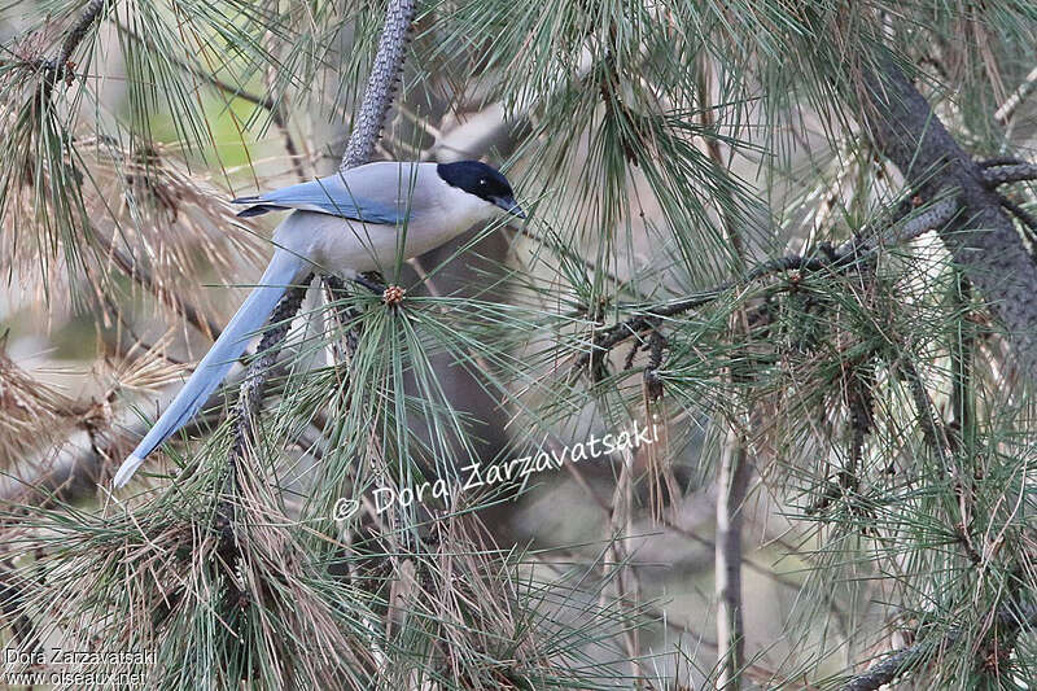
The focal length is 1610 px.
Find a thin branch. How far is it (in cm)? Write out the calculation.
Location: (779, 265)
Edges: (574, 363), (958, 205)
Apparent span = √((958 − 574)² + (363 − 205)²) = 415 px
Real span ≈ 25.1 cm
Distance = focal length × real span ÷ apparent span = 1610 × 25.1 ÷ 415 = 97.4 cm
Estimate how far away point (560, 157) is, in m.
0.97
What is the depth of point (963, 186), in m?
1.07
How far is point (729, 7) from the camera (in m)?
0.86
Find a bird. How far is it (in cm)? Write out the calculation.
Location: (338, 246)
Edges: (113, 480), (478, 161)
Apparent span = √((478 − 113)² + (480 − 161)²) = 485 px
Real span ≈ 28.9 cm
Distance = focal length × real span ÷ apparent span = 1610 × 28.9 ÷ 485 = 95.9 cm
